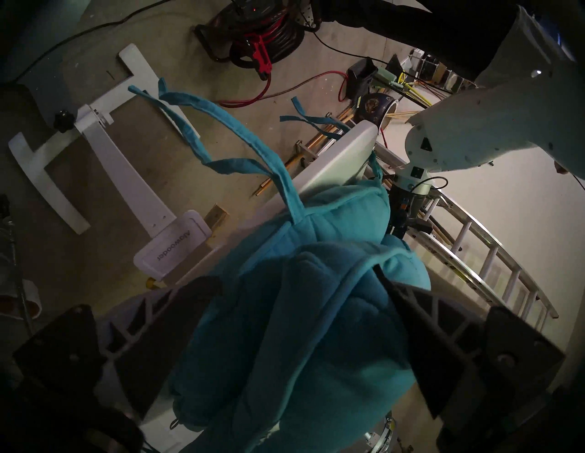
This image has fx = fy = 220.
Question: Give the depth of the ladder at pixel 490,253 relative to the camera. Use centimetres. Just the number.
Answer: 145.4

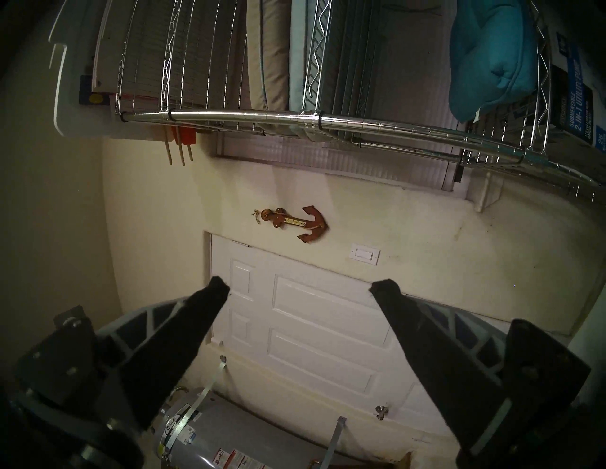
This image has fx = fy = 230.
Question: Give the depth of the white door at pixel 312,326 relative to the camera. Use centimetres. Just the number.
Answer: 116.9

